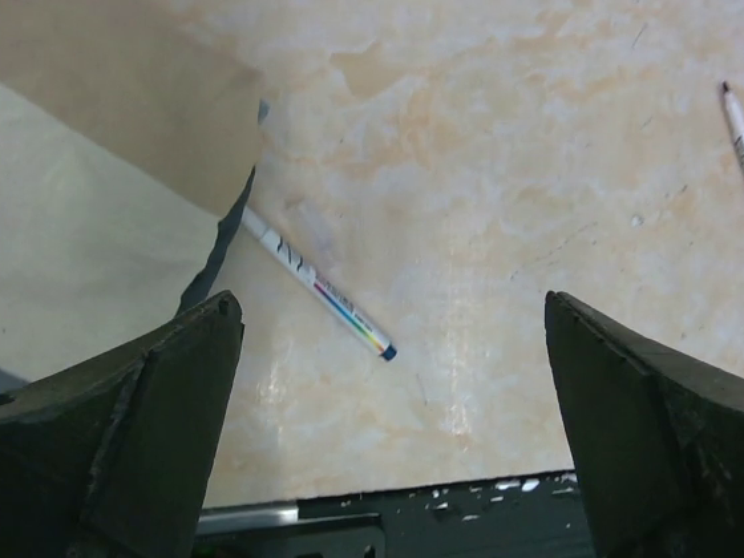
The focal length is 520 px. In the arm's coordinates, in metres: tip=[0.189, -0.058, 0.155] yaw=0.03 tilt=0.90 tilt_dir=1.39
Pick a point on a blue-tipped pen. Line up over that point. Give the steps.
Blue-tipped pen: at (319, 287)
Where the gripper would land: (332, 274)
Gap right in the picture ≈ -0.008 m
Gap up in the picture ≈ -0.007 m
Picture right, in the arm's axes = (cos(yaw), sin(yaw)) = (cos(0.03), sin(0.03)) = (1.000, 0.030)
Picture up, in the arm's axes = (-sin(yaw), cos(yaw)) = (-0.030, 1.000)
Move = gap right · picture right + gap up · picture up = -0.008 · (1.000, 0.030) + (-0.007) · (-0.030, 1.000) = (-0.008, -0.007) m
New position = tip + move = (0.189, -0.058) + (-0.008, -0.007) = (0.181, -0.065) m
Length of the move = √((-0.008)² + (-0.007)²) = 0.011 m
Lined up already (within 0.02 m)? 0.011 < 0.02, so yes
